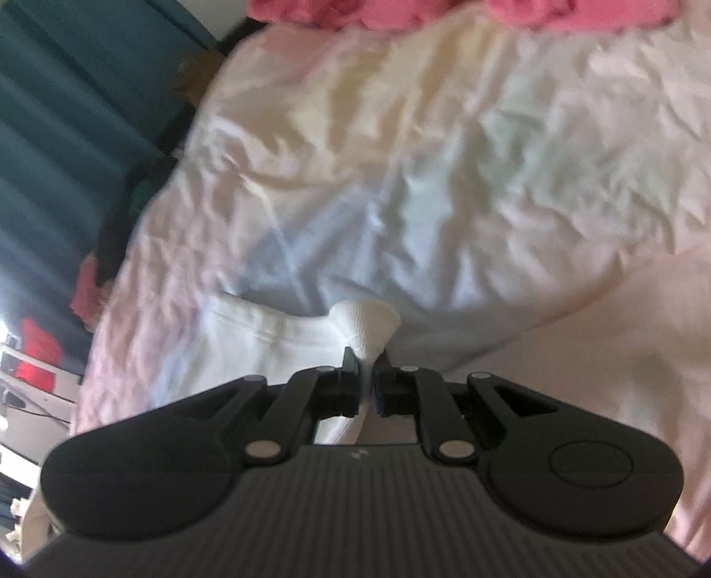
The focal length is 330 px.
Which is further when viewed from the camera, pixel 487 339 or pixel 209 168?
pixel 209 168

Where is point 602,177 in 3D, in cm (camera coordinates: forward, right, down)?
(16.3, 15.4, -6.7)

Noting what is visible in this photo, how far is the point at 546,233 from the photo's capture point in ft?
0.576

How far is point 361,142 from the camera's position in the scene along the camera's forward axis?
29.0 centimetres

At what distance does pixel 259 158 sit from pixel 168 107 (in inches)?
49.65

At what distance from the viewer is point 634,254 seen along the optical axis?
0.474ft

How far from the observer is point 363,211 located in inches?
10.02

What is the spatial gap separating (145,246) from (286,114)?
11.48 inches

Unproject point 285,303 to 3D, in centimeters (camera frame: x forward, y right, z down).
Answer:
(25.5, -6.0, 1.6)

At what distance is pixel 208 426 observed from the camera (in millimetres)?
60

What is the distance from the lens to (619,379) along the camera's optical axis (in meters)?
0.130

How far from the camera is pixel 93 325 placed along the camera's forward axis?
961 mm

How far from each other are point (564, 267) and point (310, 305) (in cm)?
17.5

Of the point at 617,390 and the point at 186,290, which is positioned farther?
the point at 186,290

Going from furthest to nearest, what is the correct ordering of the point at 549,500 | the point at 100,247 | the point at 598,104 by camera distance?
the point at 100,247 → the point at 598,104 → the point at 549,500

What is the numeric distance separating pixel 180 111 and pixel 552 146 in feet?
5.073

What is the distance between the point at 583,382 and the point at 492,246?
0.098 metres

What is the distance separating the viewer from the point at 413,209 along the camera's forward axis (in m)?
0.231

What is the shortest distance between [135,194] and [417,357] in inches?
47.24

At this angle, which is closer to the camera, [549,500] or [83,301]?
[549,500]

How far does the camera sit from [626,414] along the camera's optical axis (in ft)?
0.395

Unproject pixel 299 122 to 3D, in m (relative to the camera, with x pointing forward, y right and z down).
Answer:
(0.354, -0.074, -0.188)

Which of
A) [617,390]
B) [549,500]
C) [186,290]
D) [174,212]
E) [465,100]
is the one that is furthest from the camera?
[174,212]
